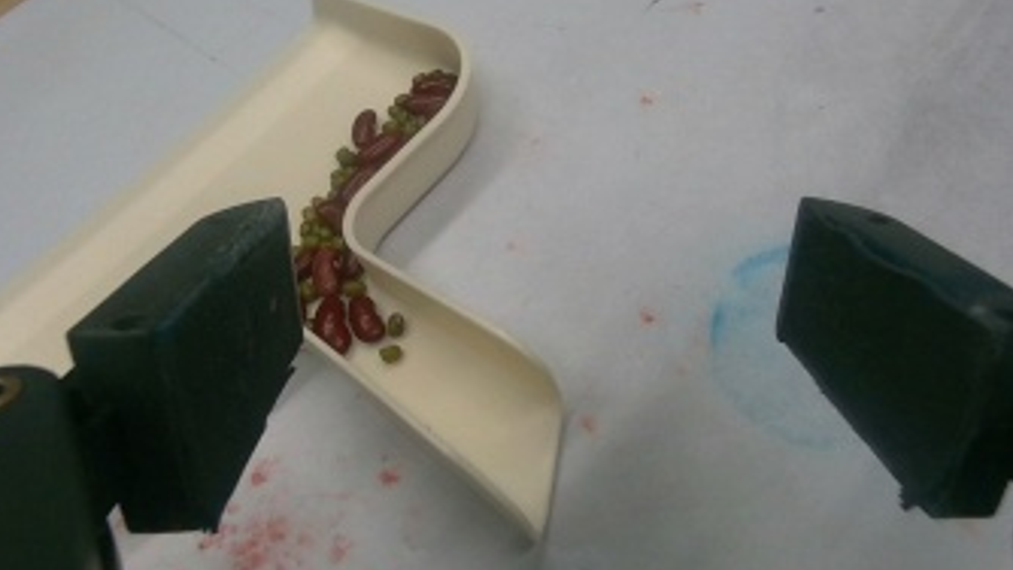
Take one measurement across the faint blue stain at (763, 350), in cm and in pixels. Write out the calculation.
Physical size ≈ 4.2 cm
Edges: (736, 269), (796, 444)
Size in the image = sqrt((796 - 736)^2 + (444 - 269)^2) = 185 px
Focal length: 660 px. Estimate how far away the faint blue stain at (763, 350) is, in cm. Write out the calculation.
Distance = focal length * physical size / size in the image = 660 * 4.2 / 185 = 15.0 cm
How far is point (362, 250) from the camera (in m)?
0.164
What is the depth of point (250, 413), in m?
0.089
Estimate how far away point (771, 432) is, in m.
0.132
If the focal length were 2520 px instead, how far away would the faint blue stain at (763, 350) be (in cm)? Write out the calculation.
Distance = focal length * physical size / size in the image = 2520 * 4.2 / 185 = 57.2 cm
